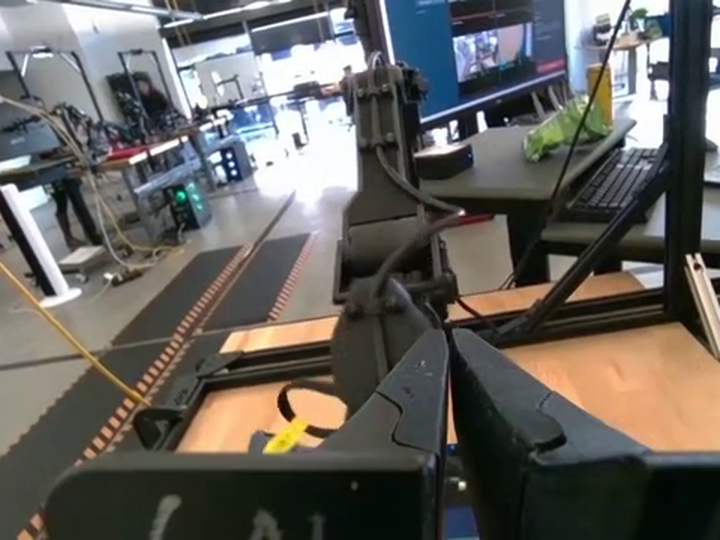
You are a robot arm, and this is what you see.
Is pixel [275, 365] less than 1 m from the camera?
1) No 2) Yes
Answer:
2
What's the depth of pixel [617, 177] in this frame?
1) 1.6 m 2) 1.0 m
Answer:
2
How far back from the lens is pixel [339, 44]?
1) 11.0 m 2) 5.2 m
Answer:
2
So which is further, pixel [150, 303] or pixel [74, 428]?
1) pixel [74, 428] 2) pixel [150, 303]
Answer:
2
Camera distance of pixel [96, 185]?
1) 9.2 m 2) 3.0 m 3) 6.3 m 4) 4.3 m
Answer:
4
